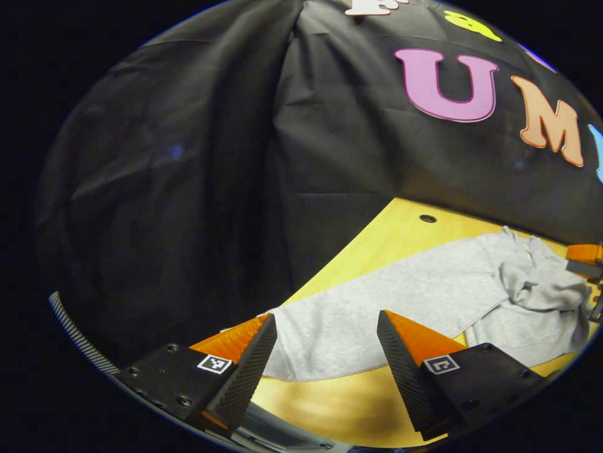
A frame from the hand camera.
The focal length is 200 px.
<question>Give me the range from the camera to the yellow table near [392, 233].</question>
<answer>Approximately 41 cm.</answer>
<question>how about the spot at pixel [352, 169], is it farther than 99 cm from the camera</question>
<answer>no</answer>
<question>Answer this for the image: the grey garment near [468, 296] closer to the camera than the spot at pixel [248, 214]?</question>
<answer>yes</answer>
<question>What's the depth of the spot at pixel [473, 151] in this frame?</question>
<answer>Somewhere near 38 cm.</answer>
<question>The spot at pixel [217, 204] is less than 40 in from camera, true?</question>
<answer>yes</answer>
